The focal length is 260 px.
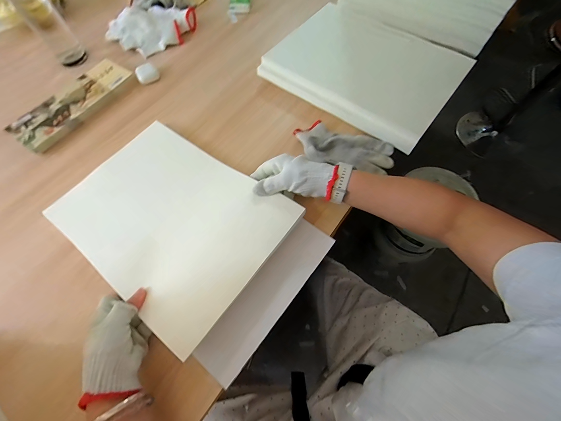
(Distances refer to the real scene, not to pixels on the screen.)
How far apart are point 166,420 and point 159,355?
0.076 meters

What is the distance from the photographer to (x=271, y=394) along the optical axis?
0.565 meters

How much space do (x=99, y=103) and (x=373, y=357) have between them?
74.4 cm

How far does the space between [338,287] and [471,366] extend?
438 millimetres

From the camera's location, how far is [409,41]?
61.3 cm

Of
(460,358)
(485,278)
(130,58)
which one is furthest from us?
(130,58)

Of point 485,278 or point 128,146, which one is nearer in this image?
point 485,278

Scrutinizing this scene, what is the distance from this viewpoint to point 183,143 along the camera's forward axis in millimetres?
507

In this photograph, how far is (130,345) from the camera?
32.3 centimetres

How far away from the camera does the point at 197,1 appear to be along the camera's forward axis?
30.80 inches

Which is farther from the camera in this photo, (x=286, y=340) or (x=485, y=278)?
(x=286, y=340)

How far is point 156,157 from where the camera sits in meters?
0.502

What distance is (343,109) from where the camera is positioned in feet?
1.709

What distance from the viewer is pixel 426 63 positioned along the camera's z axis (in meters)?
0.635

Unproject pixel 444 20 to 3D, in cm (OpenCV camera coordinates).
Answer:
(38.0, -44.0, 59.8)

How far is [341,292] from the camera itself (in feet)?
2.203

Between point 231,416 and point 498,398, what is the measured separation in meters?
0.520

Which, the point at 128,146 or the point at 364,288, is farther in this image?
the point at 364,288

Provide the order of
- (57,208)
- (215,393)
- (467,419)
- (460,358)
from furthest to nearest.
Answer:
(57,208)
(215,393)
(460,358)
(467,419)

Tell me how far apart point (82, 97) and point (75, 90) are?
1.14 inches

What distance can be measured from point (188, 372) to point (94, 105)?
0.557 m

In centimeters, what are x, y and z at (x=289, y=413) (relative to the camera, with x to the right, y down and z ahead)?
(1.7, 39.5, 50.1)

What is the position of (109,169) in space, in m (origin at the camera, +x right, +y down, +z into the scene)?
(-0.326, -0.079, 0.493)
